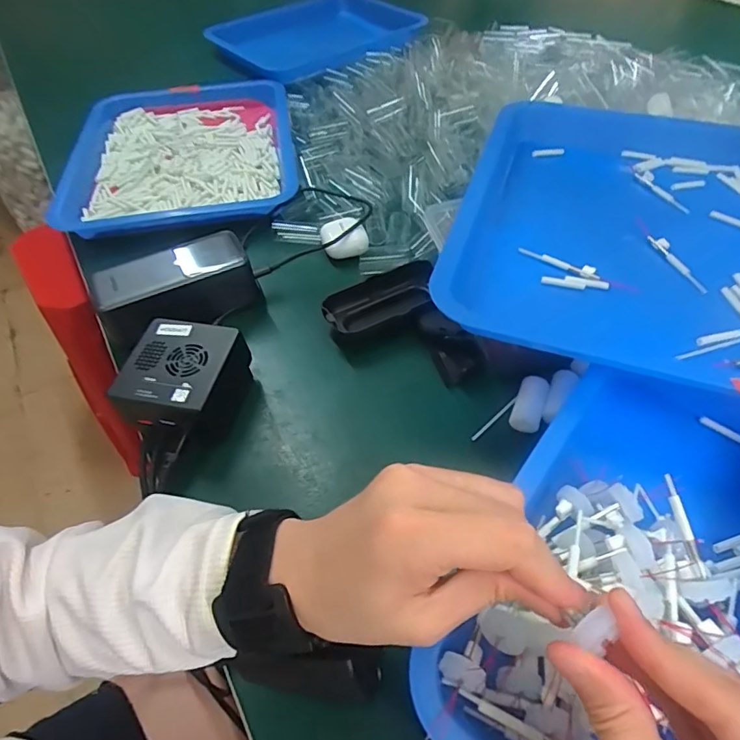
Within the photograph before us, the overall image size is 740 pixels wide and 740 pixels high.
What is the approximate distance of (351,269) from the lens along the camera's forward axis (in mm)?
478

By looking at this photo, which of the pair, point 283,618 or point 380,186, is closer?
point 283,618

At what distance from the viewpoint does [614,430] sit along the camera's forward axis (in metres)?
0.32

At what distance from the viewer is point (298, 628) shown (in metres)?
0.21

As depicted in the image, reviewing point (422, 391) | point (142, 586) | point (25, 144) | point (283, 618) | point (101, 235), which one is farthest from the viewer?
point (25, 144)

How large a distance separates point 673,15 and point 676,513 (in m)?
1.78

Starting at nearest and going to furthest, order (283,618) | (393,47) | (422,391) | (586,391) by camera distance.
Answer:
(283,618), (586,391), (422,391), (393,47)

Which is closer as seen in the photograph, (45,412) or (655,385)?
(655,385)

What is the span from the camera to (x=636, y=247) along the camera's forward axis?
378mm

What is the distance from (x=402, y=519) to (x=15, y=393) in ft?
4.77

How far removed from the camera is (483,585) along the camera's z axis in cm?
18.3

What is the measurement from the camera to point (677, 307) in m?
0.34

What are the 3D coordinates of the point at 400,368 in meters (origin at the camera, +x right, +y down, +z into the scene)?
(0.025, -0.001, 0.403)

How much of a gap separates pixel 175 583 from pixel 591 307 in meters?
0.31

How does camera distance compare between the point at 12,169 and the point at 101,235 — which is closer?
the point at 101,235

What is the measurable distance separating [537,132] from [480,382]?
27.4 cm

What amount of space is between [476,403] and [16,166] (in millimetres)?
1468

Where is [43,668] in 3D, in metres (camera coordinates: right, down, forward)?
(-0.177, 0.162, 0.264)

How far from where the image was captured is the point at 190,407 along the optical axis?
323 mm

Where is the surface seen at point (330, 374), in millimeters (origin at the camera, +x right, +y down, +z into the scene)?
(-32, 3, 401)

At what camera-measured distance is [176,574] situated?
0.760 ft

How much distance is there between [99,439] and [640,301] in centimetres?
124.0

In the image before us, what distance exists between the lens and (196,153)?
607 mm
